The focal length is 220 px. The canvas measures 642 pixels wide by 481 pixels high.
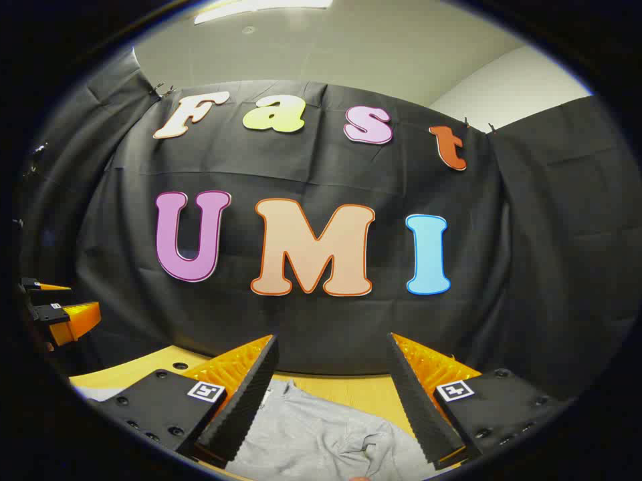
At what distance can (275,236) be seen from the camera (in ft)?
2.16

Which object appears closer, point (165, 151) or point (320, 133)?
point (165, 151)

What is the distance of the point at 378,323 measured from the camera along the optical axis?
647 millimetres

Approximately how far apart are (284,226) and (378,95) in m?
0.98

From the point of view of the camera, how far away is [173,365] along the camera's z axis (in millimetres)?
443

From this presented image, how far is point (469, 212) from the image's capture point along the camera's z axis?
0.76 m

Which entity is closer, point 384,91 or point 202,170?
point 202,170

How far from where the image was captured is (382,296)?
66.7 centimetres

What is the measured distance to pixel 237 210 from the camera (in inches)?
25.57

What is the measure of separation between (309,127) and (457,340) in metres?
1.14

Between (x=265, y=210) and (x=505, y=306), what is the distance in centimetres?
107.8

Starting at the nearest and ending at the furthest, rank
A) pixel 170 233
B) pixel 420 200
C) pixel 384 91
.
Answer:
pixel 170 233
pixel 420 200
pixel 384 91

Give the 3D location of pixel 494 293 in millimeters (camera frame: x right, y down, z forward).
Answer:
(726, 251, 659)

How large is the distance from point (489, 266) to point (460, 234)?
21.5cm

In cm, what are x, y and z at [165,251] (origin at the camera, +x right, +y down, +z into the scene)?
(-49.4, 3.5, 54.9)

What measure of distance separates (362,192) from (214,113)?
700mm

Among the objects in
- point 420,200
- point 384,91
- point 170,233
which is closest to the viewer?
point 170,233

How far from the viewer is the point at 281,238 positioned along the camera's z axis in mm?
659

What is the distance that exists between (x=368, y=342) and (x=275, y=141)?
88.5cm

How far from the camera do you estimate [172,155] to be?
57.3 cm

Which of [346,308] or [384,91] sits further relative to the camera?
[384,91]

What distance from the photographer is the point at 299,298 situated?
65.3 cm

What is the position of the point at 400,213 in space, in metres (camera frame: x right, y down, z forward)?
(0.284, -0.112, 0.730)
